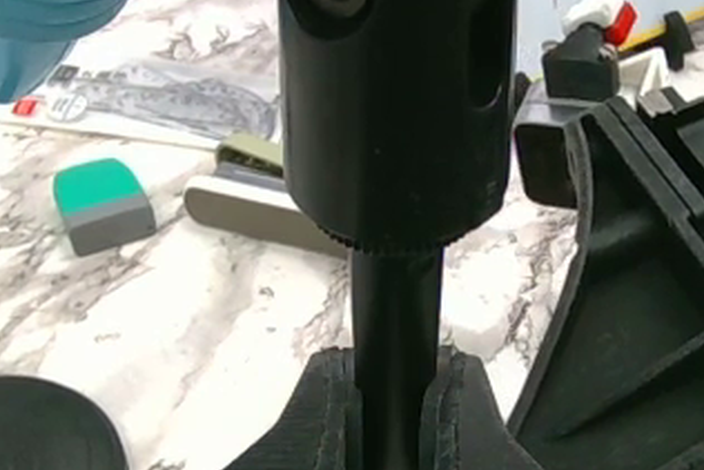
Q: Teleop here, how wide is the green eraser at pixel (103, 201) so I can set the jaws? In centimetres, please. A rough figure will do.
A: Roughly 4 cm
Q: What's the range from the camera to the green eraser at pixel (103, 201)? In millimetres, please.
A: Roughly 452 mm
